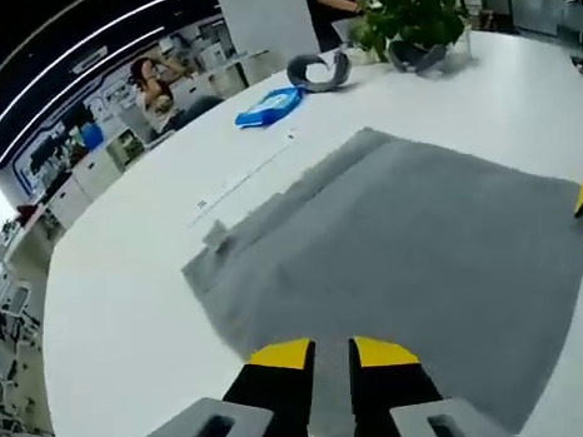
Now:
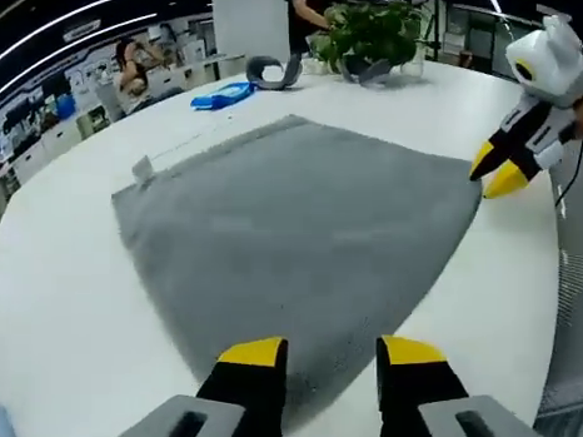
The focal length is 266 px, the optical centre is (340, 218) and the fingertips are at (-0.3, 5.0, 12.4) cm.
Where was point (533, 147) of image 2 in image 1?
out of view
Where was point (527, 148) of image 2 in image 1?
out of view
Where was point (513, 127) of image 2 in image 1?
out of view
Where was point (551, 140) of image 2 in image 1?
out of view
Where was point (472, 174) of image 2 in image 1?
[578, 210]
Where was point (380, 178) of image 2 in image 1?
[487, 208]
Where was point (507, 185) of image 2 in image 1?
out of view
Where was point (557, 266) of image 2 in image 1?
out of view
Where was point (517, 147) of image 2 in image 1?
out of view
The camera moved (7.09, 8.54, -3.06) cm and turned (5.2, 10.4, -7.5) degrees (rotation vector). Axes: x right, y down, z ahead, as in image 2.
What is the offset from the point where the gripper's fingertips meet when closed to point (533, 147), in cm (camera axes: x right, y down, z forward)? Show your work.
In image 1: out of view, so can't triangulate
Depth ~ 20.0 cm
Right of the camera ~ 18.7 cm
Down from the camera ~ -6.9 cm
Offset = (right, down, depth) - fingertips = (18.7, -6.9, 20.0) - (-0.3, 5.0, 12.4) = (19.0, -11.9, 7.6) cm
Between the fingers? no
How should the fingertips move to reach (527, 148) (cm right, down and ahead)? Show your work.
In image 1: out of view, so can't triangulate
Depth ~ 20.6 cm
Right of the camera ~ 18.3 cm
Down from the camera ~ -6.8 cm
Offset = (right, down, depth) - fingertips = (18.3, -6.8, 20.6) - (-0.3, 5.0, 12.4) = (18.6, -11.8, 8.2) cm
Between the fingers? no
